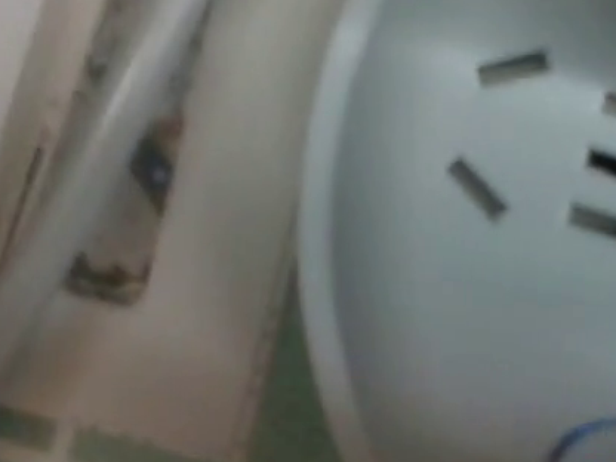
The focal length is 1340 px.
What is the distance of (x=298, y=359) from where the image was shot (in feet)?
0.591

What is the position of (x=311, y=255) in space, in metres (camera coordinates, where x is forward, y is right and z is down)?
(0.154, 0.000, 0.003)

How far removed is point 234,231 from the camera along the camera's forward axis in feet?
0.585

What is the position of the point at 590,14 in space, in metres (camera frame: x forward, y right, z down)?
(0.140, 0.030, -0.023)

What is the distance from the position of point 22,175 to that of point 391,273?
42mm

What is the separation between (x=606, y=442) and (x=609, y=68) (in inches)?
1.60

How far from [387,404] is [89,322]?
5.0 cm

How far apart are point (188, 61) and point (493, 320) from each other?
0.185 ft

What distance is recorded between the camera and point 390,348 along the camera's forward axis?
0.151 meters

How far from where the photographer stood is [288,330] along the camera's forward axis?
179 mm

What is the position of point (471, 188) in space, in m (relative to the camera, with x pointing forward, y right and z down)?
(0.145, 0.018, -0.005)

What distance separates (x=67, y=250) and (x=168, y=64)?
2.4cm

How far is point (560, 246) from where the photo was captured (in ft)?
0.471

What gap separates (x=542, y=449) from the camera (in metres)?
0.147

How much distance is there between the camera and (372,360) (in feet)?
0.498

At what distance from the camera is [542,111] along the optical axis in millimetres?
142

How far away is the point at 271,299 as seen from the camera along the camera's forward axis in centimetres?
17.9
